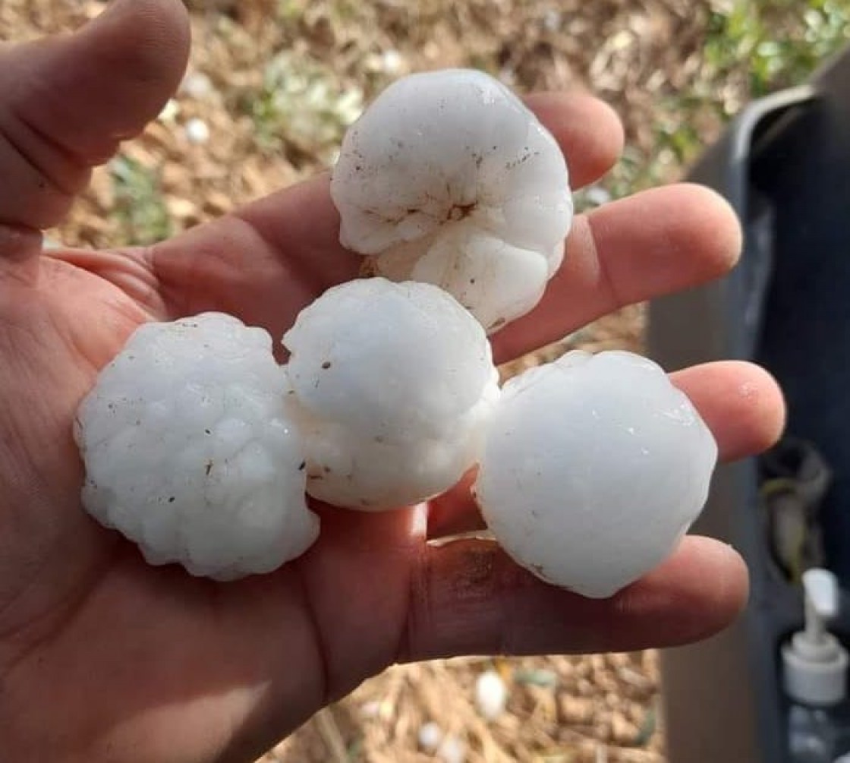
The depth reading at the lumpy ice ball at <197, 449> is 30.9 centimeters.
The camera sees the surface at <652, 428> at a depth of 30.9 centimeters.
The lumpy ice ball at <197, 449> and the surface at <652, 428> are 7.8 centimeters apart.
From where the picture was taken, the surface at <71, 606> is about 31.4 centimeters away.
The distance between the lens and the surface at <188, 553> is 31.1 centimeters.
